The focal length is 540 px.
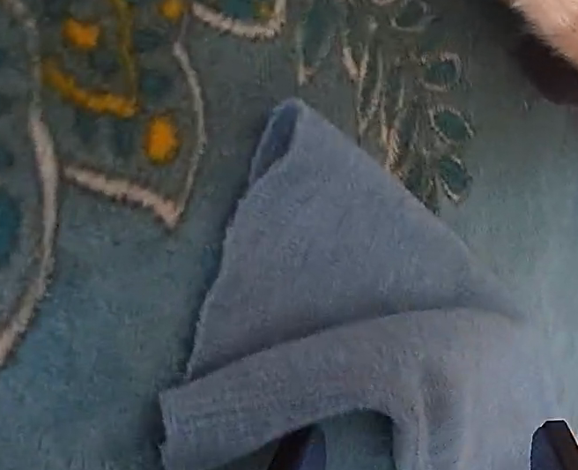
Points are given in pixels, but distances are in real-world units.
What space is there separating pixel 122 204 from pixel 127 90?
0.063ft

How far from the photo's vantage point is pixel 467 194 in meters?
0.18

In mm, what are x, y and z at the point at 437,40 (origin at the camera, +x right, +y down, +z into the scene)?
(44, -62, 159)

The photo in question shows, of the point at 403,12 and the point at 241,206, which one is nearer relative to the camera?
the point at 241,206

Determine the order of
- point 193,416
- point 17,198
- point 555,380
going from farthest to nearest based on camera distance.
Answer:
point 555,380
point 193,416
point 17,198

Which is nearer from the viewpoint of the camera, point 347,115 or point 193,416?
point 193,416

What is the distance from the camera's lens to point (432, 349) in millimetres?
144

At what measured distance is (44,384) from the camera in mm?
80

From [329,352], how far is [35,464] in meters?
0.07

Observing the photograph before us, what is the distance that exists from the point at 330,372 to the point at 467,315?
0.198ft

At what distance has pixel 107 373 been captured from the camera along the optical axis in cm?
8.9

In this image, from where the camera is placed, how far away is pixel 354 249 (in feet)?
0.43

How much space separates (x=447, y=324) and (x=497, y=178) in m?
0.08

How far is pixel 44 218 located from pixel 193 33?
4.3cm

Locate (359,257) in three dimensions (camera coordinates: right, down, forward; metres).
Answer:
(0.017, 0.005, 0.131)

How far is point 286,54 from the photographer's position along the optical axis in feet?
0.37

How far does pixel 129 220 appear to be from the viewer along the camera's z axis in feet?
0.30

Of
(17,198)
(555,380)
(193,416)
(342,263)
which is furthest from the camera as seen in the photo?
(555,380)

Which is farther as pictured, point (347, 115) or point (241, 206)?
point (347, 115)

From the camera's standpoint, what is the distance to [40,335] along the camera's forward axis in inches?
3.16

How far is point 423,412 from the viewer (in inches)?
5.57

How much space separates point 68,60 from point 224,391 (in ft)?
0.22

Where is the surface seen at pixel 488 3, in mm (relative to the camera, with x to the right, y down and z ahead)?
(70, -90, 183)
